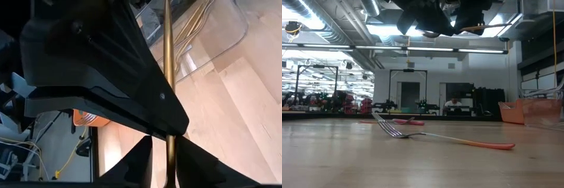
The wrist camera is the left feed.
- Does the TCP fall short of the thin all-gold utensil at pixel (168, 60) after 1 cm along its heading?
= Yes.
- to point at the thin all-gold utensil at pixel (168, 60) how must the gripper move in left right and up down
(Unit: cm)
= 0 right, then 4 up
